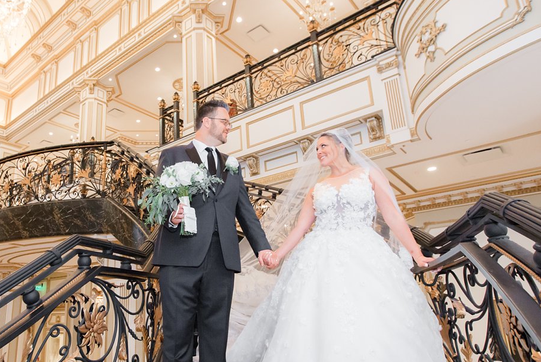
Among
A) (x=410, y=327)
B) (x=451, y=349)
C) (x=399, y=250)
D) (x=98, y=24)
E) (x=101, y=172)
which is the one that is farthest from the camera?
(x=98, y=24)

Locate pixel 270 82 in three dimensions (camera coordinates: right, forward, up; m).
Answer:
(-0.08, 7.10, 1.75)

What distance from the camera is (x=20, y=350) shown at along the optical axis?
972cm

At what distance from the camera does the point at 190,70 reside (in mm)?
8257

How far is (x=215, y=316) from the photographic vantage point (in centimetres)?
193

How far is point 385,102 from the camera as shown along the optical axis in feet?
17.8

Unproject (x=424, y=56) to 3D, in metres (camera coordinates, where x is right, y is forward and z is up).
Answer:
(1.53, 4.48, 1.27)

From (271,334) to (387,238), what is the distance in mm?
1201

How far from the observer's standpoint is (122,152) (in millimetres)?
5275

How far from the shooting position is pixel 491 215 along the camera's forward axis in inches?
71.9

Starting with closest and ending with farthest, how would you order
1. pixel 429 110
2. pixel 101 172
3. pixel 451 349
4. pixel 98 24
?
pixel 451 349 → pixel 429 110 → pixel 101 172 → pixel 98 24

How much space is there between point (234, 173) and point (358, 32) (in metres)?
5.32

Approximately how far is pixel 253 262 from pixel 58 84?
10812 mm

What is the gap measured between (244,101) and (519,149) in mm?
4124

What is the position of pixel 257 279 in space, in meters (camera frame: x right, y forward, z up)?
(-0.15, 3.69, -0.95)

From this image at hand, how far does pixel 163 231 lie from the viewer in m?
1.97

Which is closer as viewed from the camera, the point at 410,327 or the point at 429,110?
the point at 410,327

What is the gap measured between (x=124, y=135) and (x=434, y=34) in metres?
12.6

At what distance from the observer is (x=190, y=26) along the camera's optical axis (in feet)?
28.1

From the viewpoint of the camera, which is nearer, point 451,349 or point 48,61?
point 451,349

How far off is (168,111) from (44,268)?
285 inches

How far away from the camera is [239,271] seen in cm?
203

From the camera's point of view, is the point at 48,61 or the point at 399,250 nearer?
the point at 399,250
